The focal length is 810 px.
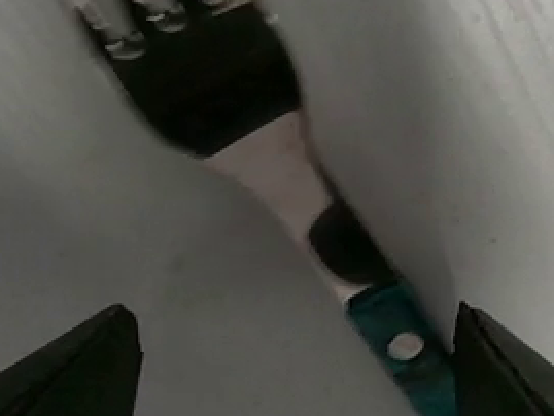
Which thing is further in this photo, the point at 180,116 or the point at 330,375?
the point at 330,375

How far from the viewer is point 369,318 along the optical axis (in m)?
0.149

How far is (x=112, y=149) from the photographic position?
0.142 metres

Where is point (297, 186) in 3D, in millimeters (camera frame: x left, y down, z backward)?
(-4, -4, -144)

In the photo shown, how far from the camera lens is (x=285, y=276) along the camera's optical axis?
15.2cm

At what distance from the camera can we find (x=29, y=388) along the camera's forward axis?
101mm

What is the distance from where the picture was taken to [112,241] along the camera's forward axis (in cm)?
14.9

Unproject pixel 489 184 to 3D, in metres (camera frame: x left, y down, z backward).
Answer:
(-0.038, -0.004, -0.144)

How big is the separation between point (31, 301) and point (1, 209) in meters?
0.019

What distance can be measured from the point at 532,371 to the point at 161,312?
75 millimetres

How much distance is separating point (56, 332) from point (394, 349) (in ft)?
0.213

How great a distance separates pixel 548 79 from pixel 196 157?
62 mm

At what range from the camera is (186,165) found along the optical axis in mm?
143

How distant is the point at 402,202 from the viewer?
0.145 meters

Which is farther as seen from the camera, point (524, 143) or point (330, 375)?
point (330, 375)

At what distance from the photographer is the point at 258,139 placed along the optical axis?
140mm

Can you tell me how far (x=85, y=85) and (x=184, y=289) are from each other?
0.137ft

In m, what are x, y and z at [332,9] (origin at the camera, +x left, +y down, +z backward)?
(-0.009, -0.032, -0.132)

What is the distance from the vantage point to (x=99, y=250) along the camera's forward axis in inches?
5.91

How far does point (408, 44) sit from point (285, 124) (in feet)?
0.081
